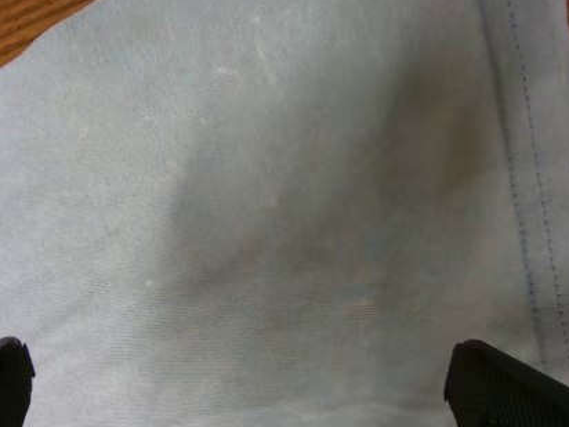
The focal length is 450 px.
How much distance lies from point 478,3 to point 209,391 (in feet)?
0.51

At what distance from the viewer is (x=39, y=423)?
0.618 feet

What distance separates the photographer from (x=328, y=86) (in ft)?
0.44

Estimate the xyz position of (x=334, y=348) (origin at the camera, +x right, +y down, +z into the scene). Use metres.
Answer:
(0.017, 0.046, 0.157)

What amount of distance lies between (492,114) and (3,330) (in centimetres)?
19.9

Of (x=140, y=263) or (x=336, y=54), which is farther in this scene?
(x=140, y=263)

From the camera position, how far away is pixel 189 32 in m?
0.14

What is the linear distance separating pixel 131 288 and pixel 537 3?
0.505 feet

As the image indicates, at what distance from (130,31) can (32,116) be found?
0.162 feet

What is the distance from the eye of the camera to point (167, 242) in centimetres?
15.6

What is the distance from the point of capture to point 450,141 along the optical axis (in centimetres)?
13.4

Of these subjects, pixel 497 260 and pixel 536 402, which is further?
pixel 497 260

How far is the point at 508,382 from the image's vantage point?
80 millimetres

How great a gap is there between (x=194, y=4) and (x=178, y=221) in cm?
7.1

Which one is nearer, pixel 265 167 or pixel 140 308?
pixel 265 167

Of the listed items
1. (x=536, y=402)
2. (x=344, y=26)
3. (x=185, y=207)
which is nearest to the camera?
(x=536, y=402)

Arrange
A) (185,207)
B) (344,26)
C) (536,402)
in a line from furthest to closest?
(185,207)
(344,26)
(536,402)

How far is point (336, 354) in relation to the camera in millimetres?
157

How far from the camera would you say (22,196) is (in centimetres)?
16.1

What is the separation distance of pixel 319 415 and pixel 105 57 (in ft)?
0.48

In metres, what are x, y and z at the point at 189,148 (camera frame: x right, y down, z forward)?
(-0.032, -0.022, 0.146)

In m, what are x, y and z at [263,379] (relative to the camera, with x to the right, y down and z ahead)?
(-0.008, 0.060, 0.164)

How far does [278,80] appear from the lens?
136 millimetres
